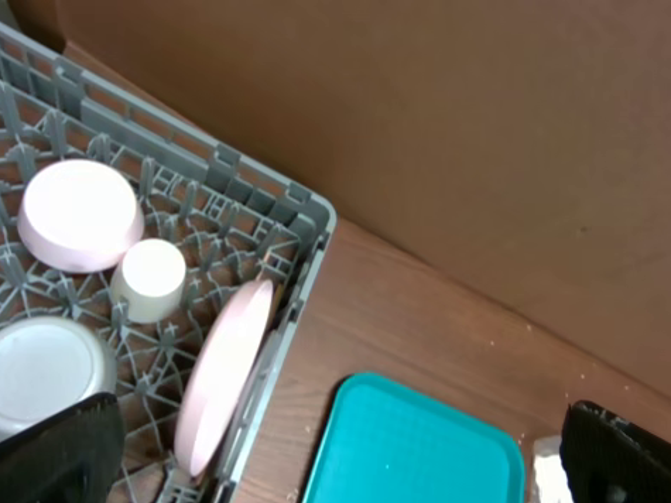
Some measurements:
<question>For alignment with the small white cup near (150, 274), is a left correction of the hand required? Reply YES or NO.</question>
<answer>YES</answer>
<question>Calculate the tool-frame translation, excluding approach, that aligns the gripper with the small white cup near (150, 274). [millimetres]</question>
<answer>183 to the left / 134 down</answer>
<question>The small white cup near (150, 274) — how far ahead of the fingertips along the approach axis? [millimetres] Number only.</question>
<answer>308</answer>
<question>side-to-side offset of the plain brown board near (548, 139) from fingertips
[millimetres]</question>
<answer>199 to the right</answer>
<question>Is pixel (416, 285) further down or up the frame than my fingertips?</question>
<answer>up</answer>
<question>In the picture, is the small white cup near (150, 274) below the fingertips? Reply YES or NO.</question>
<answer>NO</answer>
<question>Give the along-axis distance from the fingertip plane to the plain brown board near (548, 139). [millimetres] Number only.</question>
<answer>381</answer>
